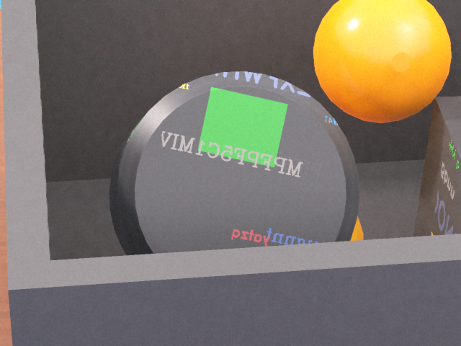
How much distance separates the camera from the jar at (233, 170)? Use centimetres. A rough figure will do. The camera is 60 centimeters from the jar at (233, 170).
How much distance separates the camera from the point at (447, 272)? Use centimetres. A rough figure will do. The camera is 52 centimeters from the point at (447, 272).
How much distance separates the camera from the point at (417, 130)? Use centimetres. A rough figure will do. The camera is 84 centimeters from the point at (417, 130).
How much distance separates the camera from the point at (446, 321)? Use centimetres. A rough figure will do. The camera is 53 centimeters from the point at (446, 321).
